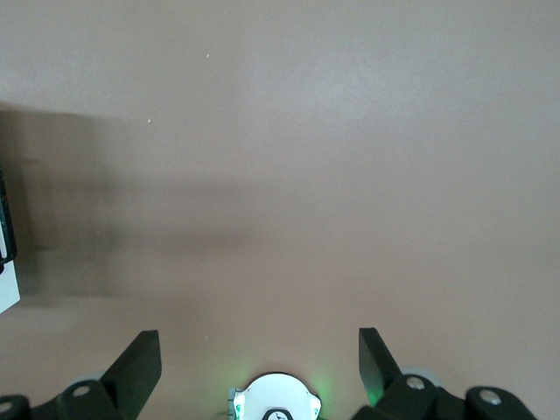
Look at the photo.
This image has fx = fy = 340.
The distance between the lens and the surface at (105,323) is 69.4 centimetres.
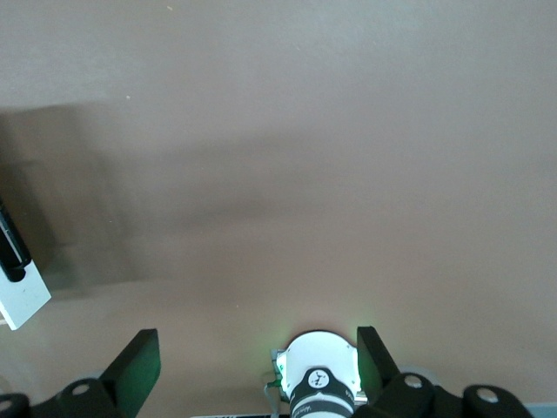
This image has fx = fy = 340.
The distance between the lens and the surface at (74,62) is 53.5 centimetres.
